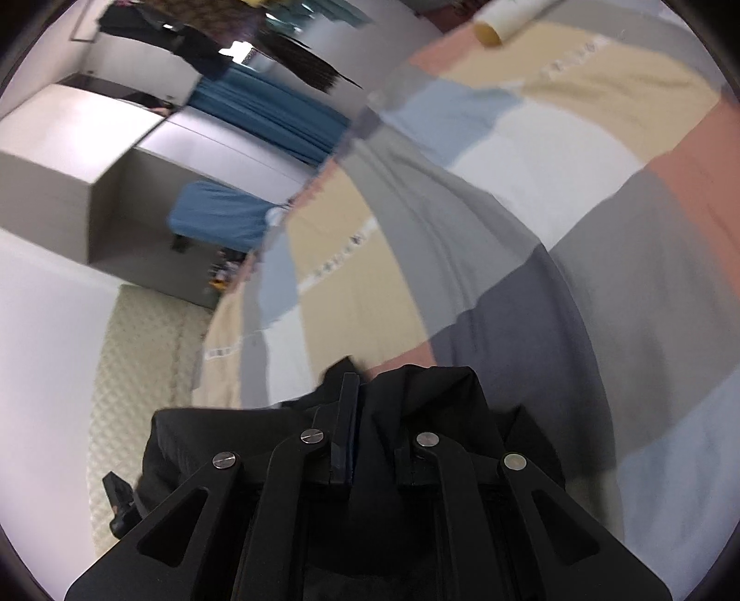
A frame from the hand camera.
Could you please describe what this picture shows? A wide-angle view of a room shows a black gripper at the bottom edge with black fabric by it, a large cloth with multicoloured blocks spread out beyond, and white furniture and blue fabric in the background.
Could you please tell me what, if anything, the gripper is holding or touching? The gripper appears to be holding or pressing against some black fabric.
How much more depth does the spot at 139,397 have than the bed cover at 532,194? By about 54.4 cm.
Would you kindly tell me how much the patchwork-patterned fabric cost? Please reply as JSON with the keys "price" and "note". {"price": null, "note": "The price can't be told from the photo."}
